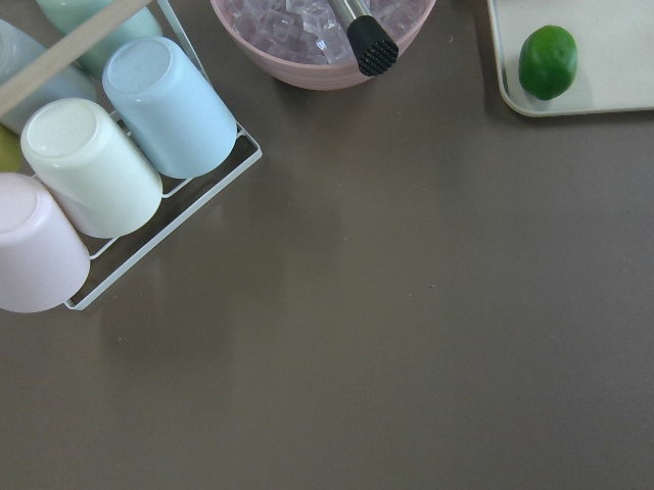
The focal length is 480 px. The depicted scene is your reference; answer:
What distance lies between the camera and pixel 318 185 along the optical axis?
1.499 ft

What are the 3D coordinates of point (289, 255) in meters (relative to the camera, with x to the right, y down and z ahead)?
(-0.035, 0.007, 0.443)

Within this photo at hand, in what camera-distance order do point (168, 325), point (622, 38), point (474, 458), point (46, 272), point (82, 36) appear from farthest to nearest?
point (622, 38), point (168, 325), point (474, 458), point (46, 272), point (82, 36)

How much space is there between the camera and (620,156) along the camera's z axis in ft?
1.489

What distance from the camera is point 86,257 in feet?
1.202

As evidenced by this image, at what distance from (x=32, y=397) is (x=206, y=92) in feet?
1.031

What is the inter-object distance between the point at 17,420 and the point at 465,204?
44.9 centimetres

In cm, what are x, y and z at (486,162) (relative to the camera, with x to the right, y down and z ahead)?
(15.3, -8.2, 45.6)

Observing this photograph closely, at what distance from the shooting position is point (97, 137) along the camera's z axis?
0.301 meters

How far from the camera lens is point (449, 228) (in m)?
0.444

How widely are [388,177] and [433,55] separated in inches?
5.47

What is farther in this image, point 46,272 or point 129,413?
point 129,413

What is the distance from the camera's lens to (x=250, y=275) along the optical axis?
440 mm

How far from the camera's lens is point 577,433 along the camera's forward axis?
0.402 meters

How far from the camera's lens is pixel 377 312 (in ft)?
1.409

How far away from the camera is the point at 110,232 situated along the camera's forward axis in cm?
35.2

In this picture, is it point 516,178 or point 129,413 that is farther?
point 516,178

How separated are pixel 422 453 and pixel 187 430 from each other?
20.3 cm

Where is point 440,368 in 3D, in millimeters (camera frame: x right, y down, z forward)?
(100, 106, 418)

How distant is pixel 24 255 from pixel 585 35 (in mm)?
537

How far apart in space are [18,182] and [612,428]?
0.492 m

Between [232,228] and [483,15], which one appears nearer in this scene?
[232,228]

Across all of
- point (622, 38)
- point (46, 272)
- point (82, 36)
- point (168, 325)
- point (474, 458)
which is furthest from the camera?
point (622, 38)
